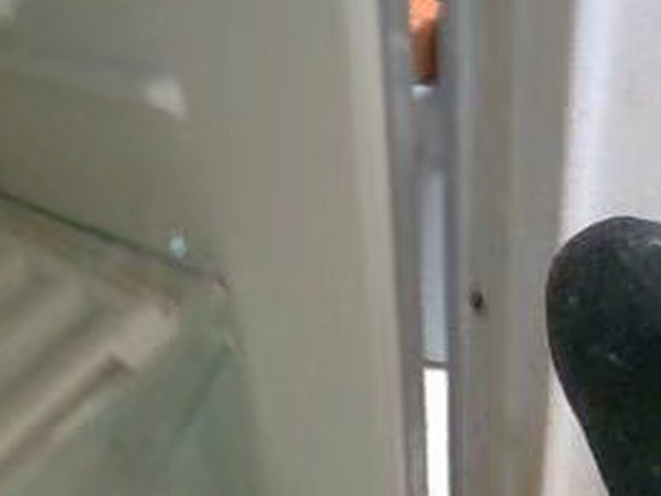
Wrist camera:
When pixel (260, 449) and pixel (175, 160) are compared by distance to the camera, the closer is pixel (175, 160).
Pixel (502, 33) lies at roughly 13.2in from the camera.
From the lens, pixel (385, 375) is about 17.7in away.
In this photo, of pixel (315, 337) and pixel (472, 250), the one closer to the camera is pixel (472, 250).
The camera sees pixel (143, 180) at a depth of 17.5in.
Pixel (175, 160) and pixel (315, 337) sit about 4.0in from each other.
